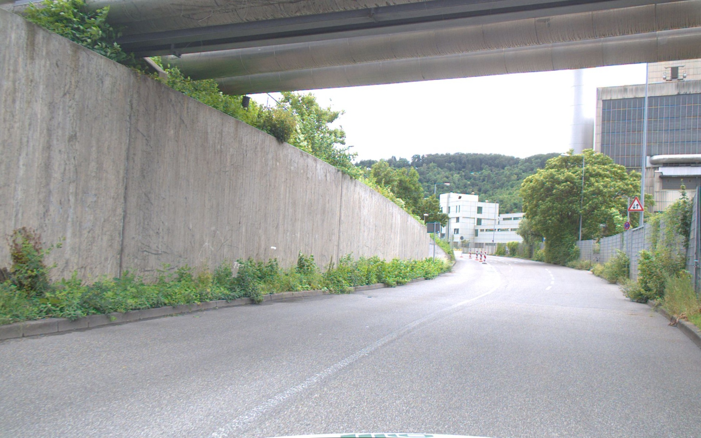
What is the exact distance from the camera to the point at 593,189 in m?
61.1

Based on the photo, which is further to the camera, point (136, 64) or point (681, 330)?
point (136, 64)

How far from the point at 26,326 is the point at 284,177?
367 inches

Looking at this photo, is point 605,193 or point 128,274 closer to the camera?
point 128,274

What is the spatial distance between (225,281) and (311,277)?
391 cm

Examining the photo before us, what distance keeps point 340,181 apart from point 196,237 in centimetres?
791

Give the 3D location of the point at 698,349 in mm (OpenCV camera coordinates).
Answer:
(4848, 1815, 8348)

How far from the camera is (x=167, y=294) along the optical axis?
996 cm

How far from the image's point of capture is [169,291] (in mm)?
10029

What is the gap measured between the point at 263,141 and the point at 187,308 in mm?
5998

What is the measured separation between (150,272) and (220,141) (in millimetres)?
3411

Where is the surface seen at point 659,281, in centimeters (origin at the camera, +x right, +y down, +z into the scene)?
(785, 162, 1527)

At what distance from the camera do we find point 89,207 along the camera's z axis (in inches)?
395

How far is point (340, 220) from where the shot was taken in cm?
2000

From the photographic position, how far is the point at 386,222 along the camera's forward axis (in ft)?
86.0

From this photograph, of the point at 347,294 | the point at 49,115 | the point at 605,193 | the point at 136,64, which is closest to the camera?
the point at 49,115

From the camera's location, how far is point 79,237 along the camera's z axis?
32.3ft

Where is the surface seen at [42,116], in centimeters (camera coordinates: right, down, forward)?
(-489, -146, 917)

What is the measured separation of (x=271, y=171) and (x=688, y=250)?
36.2 feet

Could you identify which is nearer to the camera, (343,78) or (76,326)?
(76,326)

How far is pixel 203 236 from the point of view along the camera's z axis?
42.4ft

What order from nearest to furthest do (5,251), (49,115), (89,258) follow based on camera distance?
(5,251) < (49,115) < (89,258)

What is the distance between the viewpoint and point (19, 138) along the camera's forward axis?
29.0 feet
